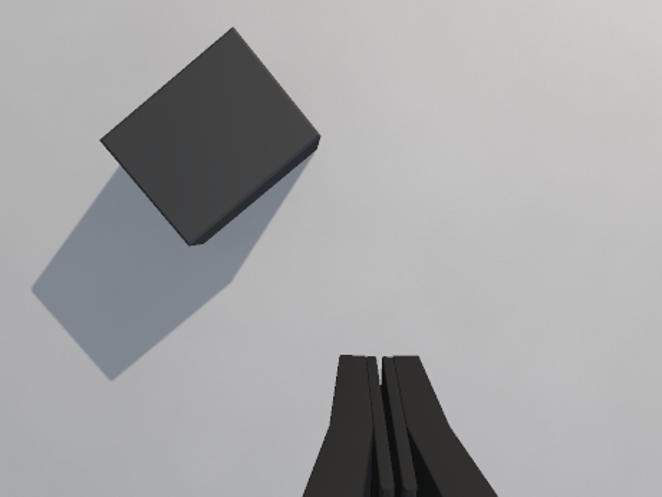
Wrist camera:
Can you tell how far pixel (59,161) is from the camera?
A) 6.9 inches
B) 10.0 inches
A
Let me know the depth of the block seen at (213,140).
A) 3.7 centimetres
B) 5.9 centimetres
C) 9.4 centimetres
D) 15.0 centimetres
D
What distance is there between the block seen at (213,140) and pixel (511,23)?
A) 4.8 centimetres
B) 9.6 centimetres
B
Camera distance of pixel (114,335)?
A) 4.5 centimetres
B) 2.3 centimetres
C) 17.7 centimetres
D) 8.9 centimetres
C
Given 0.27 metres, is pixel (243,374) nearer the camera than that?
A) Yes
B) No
A
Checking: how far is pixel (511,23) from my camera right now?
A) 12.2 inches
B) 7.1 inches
B
